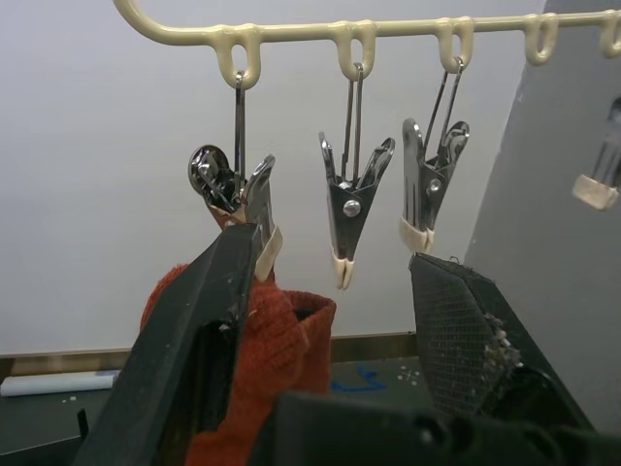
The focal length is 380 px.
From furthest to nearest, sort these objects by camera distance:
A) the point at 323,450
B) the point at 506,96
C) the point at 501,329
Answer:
1. the point at 506,96
2. the point at 501,329
3. the point at 323,450

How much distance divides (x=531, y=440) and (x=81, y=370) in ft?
3.270

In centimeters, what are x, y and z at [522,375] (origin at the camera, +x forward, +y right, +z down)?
(6.4, 3.6, 2.4)

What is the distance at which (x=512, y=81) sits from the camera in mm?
714

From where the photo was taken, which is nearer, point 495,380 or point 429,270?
point 495,380

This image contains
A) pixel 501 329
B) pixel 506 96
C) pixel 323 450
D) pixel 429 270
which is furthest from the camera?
pixel 506 96

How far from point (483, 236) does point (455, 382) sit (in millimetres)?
876

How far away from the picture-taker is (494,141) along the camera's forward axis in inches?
30.44

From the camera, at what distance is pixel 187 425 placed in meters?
0.064

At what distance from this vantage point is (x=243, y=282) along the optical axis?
0.073m

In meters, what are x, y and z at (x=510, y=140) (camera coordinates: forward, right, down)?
(0.763, 0.400, -0.185)

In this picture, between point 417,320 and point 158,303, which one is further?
point 417,320

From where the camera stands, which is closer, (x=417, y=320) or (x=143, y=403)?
(x=143, y=403)

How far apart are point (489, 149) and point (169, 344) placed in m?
0.837

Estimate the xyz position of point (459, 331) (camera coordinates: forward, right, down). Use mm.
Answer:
(79, 31, 21)

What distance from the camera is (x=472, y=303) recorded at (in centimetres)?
7.7

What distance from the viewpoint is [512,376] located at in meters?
0.065

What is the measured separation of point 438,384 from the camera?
3.23 inches

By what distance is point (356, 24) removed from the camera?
0.575ft

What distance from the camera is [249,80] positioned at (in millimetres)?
172

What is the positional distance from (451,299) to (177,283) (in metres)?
0.059
